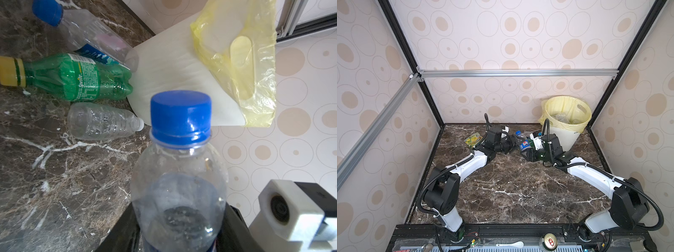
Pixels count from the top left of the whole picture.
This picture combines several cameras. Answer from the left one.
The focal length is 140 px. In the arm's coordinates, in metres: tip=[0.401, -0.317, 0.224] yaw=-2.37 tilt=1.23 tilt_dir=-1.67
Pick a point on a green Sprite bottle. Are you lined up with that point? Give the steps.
Green Sprite bottle: pixel (75, 76)
Spot straight below the gripper: (26, 183)
Gap right in the image ≈ 0.010 m
Gap up in the image ≈ 0.130 m
Image right, in the arm's axes = (cos(yaw), sin(yaw)) = (cos(-2.37), sin(-2.37)) = (-0.717, -0.697)
Image up, in the arm's axes = (-sin(yaw), cos(yaw)) = (0.697, -0.717)
Move = gap right × image right + gap up × image up = 0.010 × (-0.717, -0.697) + 0.130 × (0.697, -0.717) = (0.083, -0.100) m
Goal = tip + move = (0.401, -0.317) + (0.083, -0.100) = (0.484, -0.417) m
Distance to move = √(0.083² + (-0.100)²) = 0.130 m
Lined up (within 0.02 m)? 0.130 ≥ 0.02, so no
